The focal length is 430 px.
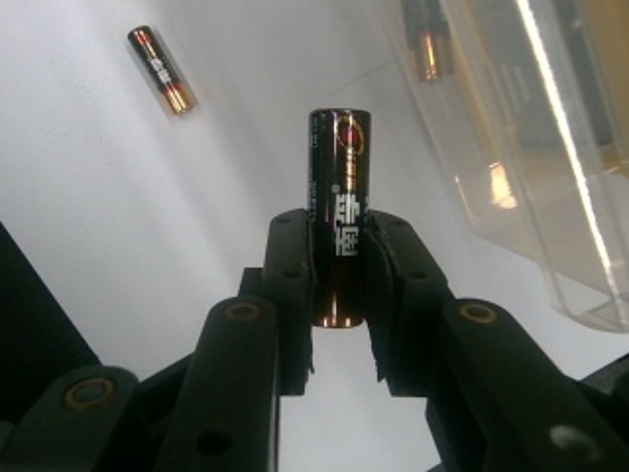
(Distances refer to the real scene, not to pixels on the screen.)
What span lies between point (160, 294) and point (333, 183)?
0.674 feet

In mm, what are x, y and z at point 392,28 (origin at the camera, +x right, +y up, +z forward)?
(48, 129, 265)

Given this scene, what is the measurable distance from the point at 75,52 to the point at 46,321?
0.20 m

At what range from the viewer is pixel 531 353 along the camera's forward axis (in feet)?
0.21

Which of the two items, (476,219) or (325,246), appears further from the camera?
(476,219)

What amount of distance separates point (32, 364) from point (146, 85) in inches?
9.25

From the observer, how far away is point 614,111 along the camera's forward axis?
171mm

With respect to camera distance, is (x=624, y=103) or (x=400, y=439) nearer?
(x=624, y=103)

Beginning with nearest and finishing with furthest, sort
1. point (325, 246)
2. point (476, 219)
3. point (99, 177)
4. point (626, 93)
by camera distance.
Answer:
point (325, 246)
point (626, 93)
point (99, 177)
point (476, 219)

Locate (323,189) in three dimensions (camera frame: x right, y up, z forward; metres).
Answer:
(0.002, 0.011, 0.104)

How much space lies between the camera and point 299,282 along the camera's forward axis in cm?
8.0

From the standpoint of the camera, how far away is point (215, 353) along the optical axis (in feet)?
0.21

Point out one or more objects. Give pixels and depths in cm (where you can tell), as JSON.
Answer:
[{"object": "drawer", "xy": [576, 177]}, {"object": "black battery", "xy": [339, 160], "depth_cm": 10.0}]

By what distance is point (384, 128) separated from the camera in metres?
0.28

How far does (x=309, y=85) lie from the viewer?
0.865ft

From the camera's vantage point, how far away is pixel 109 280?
0.870ft

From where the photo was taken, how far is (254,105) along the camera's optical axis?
0.854 ft

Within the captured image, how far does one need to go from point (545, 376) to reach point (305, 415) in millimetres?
273
